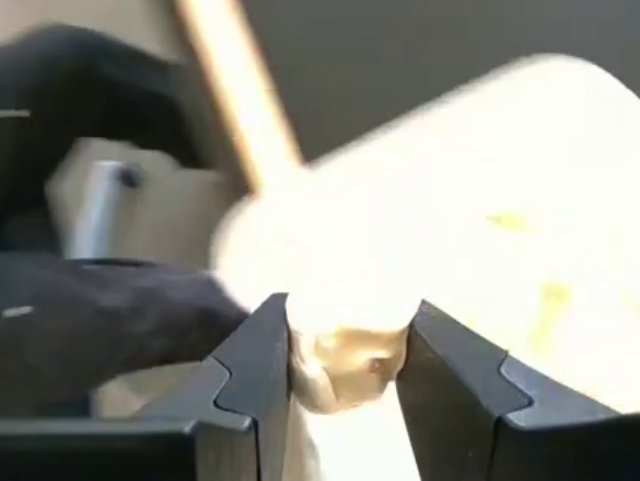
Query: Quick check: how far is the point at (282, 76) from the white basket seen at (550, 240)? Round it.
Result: From the point at (282, 76) to the white basket seen at (550, 240) it is 17 cm.
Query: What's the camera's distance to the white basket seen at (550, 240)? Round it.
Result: The white basket seen at (550, 240) lies at roughly 21 cm from the camera.
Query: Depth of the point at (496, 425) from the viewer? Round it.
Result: In camera coordinates, the point at (496, 425) has a depth of 6 cm.
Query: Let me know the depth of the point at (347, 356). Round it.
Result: From where the picture was taken, the point at (347, 356) is about 9 cm away.
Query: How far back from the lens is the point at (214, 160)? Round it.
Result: Relative to the camera, the point at (214, 160) sits at a depth of 29 cm.
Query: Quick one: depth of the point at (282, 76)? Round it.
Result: The point at (282, 76) appears at a camera distance of 28 cm.
